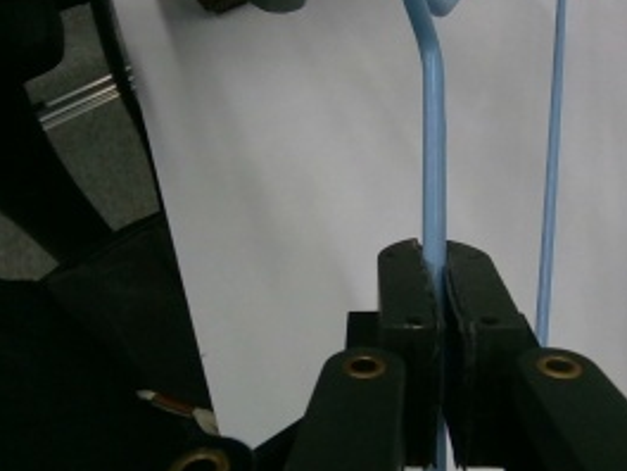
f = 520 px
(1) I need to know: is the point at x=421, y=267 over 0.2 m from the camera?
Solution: no
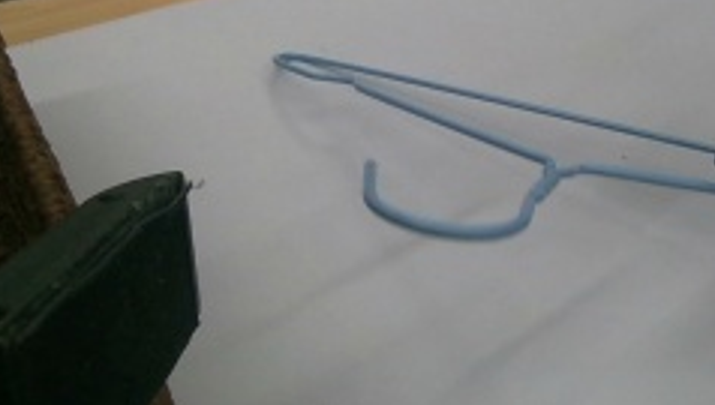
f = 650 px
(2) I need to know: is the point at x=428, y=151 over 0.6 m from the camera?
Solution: no
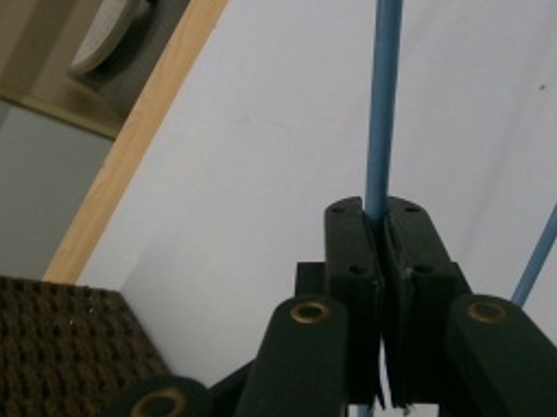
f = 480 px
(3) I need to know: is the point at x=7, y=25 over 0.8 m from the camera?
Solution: yes
